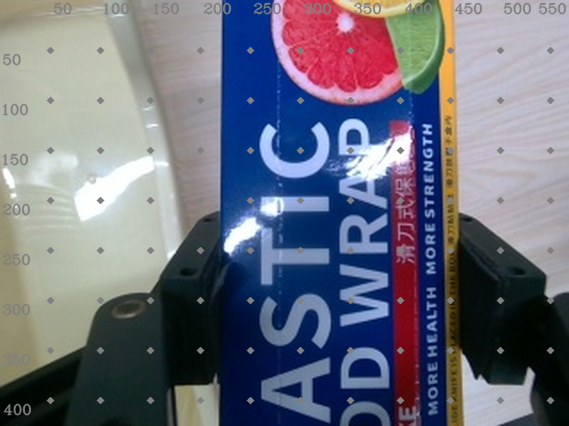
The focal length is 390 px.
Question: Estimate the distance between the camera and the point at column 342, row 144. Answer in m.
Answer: 0.086 metres

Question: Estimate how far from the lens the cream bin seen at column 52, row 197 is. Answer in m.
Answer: 0.329 metres

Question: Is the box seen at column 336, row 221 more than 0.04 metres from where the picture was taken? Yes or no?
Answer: yes

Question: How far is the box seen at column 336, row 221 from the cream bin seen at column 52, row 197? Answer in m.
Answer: 0.320 metres

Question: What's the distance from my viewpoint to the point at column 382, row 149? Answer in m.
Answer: 0.085 metres

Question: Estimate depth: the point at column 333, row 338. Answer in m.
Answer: 0.082 metres

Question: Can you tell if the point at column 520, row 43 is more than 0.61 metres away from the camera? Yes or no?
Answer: no

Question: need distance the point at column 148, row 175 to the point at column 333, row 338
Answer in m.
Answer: 0.293 metres

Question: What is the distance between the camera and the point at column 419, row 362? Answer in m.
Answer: 0.081 metres

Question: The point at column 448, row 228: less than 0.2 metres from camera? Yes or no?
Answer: yes

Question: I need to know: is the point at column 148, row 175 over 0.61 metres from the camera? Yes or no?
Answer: no

